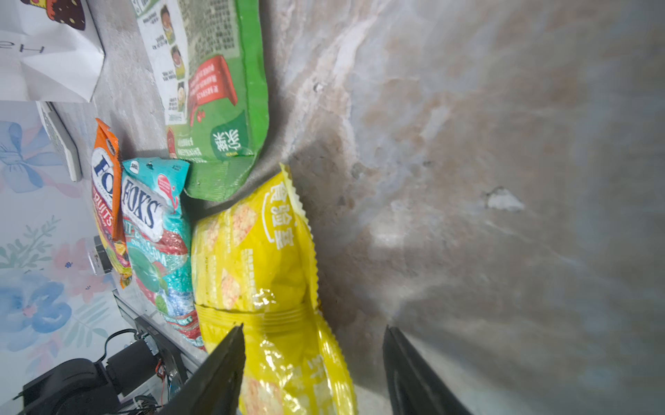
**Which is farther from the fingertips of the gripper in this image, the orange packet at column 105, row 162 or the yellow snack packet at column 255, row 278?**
the orange packet

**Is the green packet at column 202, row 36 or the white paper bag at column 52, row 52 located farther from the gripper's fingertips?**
the white paper bag

